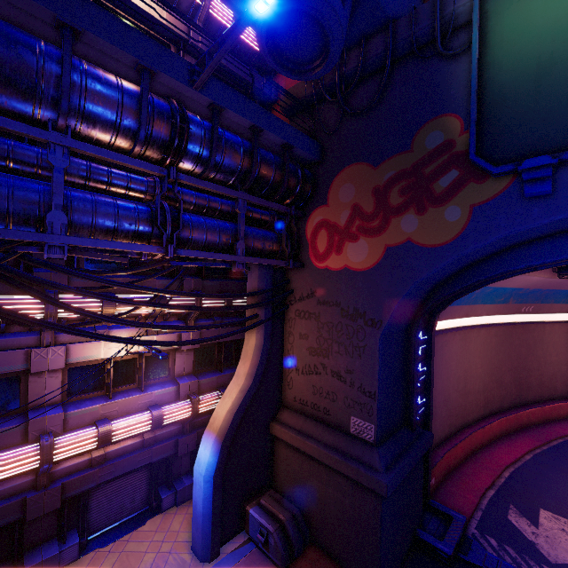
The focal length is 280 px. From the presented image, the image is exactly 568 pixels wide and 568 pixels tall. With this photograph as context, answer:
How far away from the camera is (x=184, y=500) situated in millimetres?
12797

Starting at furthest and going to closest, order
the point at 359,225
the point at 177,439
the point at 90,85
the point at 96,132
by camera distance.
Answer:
the point at 177,439 → the point at 359,225 → the point at 96,132 → the point at 90,85

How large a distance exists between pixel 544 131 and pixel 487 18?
11.5 ft

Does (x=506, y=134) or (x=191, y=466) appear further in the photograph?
(x=191, y=466)

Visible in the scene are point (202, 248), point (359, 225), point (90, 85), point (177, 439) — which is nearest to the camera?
point (90, 85)

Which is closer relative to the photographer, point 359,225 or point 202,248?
point 202,248

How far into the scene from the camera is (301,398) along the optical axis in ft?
39.9

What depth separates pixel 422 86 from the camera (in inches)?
354

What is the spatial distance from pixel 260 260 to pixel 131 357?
680 centimetres

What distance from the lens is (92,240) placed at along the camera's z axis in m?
6.67

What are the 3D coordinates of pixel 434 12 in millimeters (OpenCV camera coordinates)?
(4465, -8048, 8430)

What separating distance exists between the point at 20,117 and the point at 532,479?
2550 centimetres

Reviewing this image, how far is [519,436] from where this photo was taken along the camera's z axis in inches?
778

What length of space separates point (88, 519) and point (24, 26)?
15.2m

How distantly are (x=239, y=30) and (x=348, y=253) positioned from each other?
715 cm

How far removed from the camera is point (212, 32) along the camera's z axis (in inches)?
547

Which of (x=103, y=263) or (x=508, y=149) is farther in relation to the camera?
(x=103, y=263)

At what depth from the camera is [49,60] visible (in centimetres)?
569

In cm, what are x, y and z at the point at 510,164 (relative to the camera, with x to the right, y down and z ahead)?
(542, -285, 679)

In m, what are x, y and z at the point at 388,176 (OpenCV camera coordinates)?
(3.56, -3.68, 9.70)

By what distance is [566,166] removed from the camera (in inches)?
263

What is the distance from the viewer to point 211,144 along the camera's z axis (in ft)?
27.1

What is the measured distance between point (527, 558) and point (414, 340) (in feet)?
30.1
